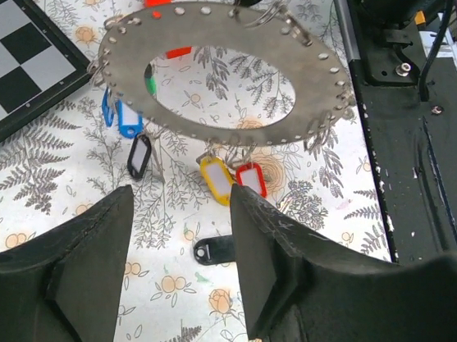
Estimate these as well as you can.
> Tell me if the tool tip is pointed at the blue-tagged key near (130, 124) with no more than 5 centimeters of miss.
no
